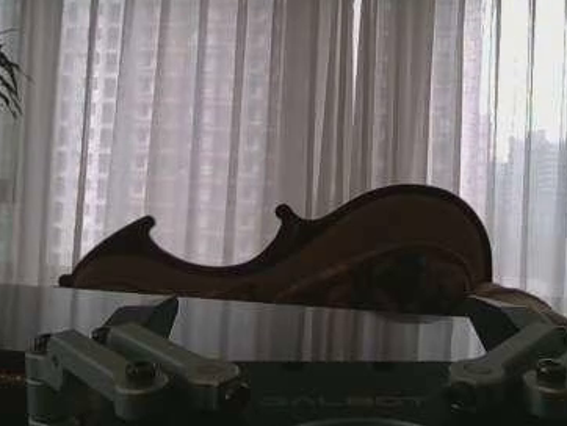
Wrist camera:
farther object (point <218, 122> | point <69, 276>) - point <218, 122>
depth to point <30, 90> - 3.16 m
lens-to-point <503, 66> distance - 2.95 m
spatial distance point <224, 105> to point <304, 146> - 0.45 m
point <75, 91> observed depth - 3.14 m
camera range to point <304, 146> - 3.04 m
